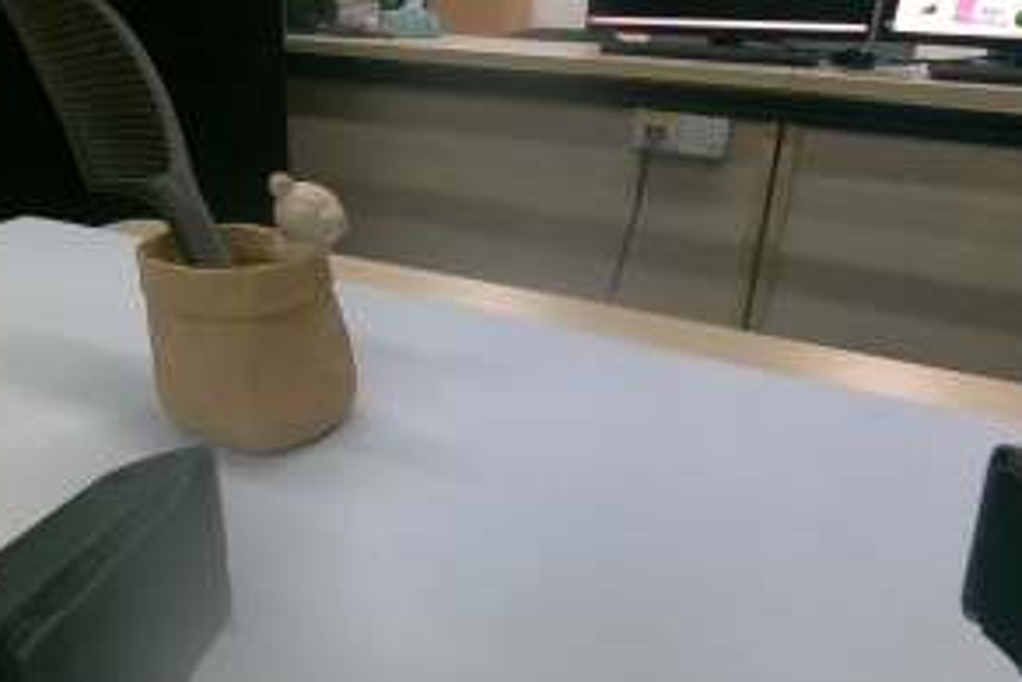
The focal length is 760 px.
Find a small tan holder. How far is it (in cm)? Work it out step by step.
Location: (250, 337)
Endpoints: (151, 352), (345, 323)
Apparent size = sqrt((345 - 151)^2 + (352 - 323)^2) = 196 px
Actual size ≈ 7.8 cm
Distance = focal length * actual size / apparent size = 760 * 7.8 / 196 = 30.2 cm
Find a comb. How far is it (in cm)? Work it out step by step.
Location: (99, 78)
Endpoints: (75, 151), (170, 106)
Apparent size = sqrt((170 - 75)^2 + (151 - 106)^2) = 105 px
Actual size ≈ 4.3 cm
Distance = focal length * actual size / apparent size = 760 * 4.3 / 105 = 31.1 cm
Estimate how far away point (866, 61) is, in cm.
142.2
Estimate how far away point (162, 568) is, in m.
0.07
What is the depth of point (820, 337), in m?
1.44
